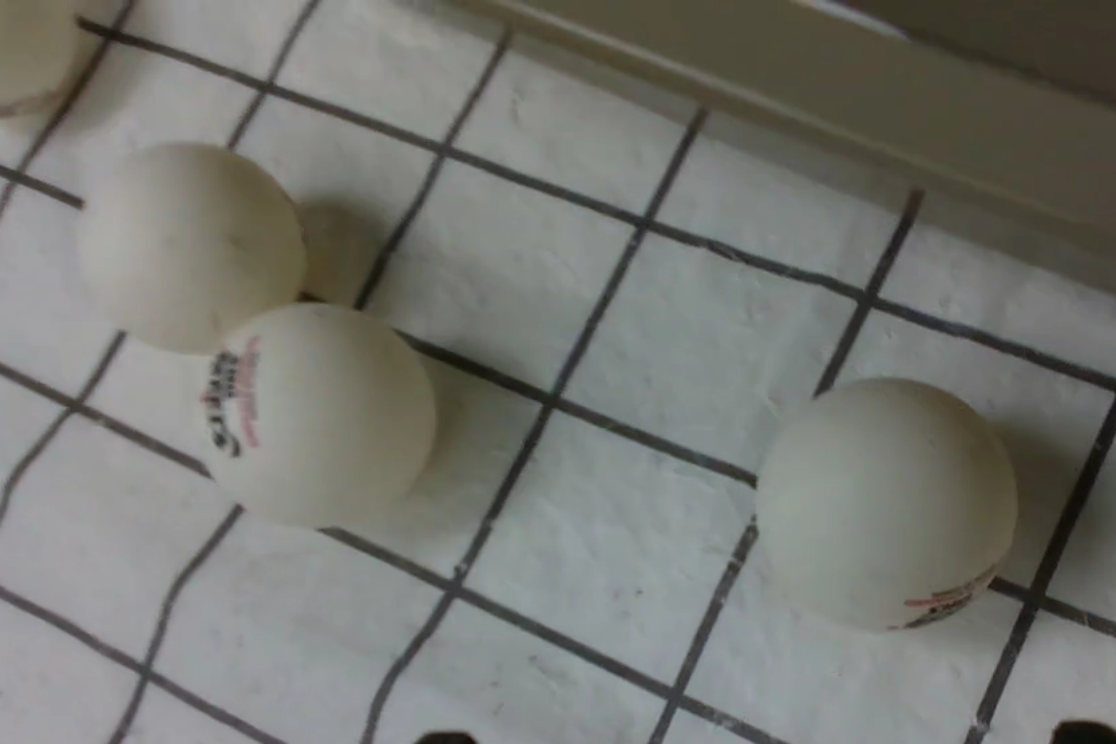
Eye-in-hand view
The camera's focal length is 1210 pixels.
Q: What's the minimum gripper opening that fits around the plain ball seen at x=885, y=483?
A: 38 millimetres
